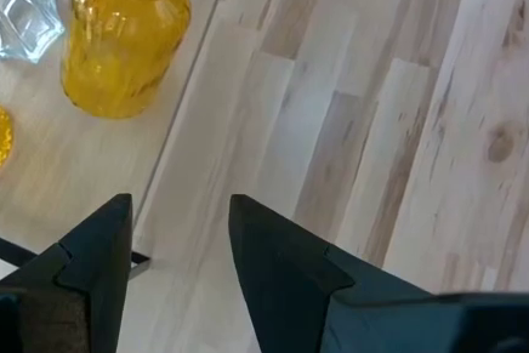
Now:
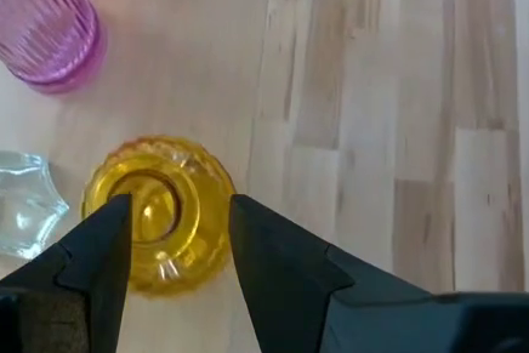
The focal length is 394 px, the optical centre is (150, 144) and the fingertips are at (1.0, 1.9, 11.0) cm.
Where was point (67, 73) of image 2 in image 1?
out of view
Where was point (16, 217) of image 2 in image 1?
[26, 24]
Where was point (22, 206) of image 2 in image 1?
[30, 22]
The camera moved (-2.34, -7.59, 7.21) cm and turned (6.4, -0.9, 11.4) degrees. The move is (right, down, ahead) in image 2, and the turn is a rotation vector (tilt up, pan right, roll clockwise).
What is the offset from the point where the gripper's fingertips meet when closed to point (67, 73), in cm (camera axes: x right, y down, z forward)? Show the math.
In image 1: out of view, so can't triangulate
Depth ≈ 23.3 cm
Right of the camera = (x − centre x) × depth ÷ focal length = (67 − 150) × 23.3 ÷ 394 = -4.9 cm
Down from the camera = (y − centre y) × depth ÷ focal length = (73 − 144) × 23.3 ÷ 394 = -4.2 cm
Offset = (right, down, depth) − fingertips = (-4.9, -4.2, 23.3) − (1.0, 1.9, 11.0) = (-5.9, -6.1, 12.3) cm
Between the fingers? no
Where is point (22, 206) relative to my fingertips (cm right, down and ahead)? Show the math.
In image 1: (30, 22)
Lens distortion: small
With the camera's turn undone = (30, 22) rotated by (-6.4, 0.9, -11.4) degrees = (23, 93)
Disparity in y = 93 − 206 = -113 px
Pixels from centre = 93 − 144 = -51 px
Depth = (focal length × move down − pixels from centre × move ahead) ÷ disparity = (394 × (-7.59) − (-51) × 7.21) ÷ (-113) = (-2990.46 − (-367.71)) ÷ (-113) = -2622.75 ÷ (-113) = 23.2 cm
Right of the camera = (x − centre x) × depth ÷ focal length = (22 − 150) × 23.2 ÷ 394 = -7.5 cm
Down from the camera = (y − centre y) × depth ÷ focal length = (206 − 144) × 23.2 ÷ 394 = 3.7 cm
Offset = (right, down, depth) − fingertips = (-7.5, 3.7, 23.2) − (1.0, 1.9, 11.0) = (-8.5, 1.8, 12.2) cm
Between the fingers? no
